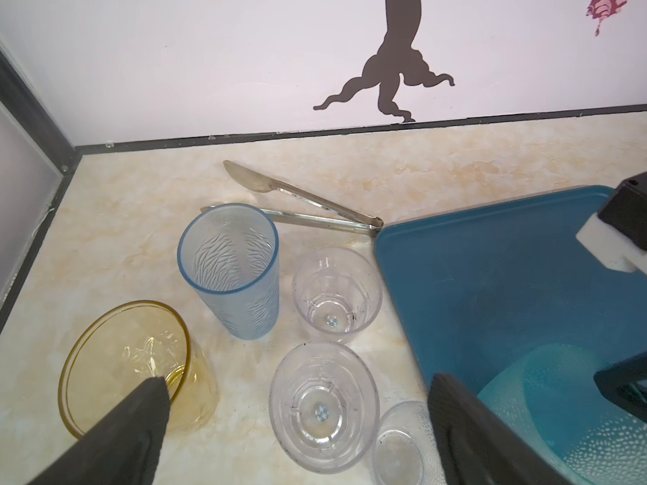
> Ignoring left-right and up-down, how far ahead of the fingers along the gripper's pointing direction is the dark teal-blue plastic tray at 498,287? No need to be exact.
227 millimeters
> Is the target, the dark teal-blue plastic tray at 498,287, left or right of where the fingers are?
right
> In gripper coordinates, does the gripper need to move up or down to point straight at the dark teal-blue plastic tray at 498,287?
down
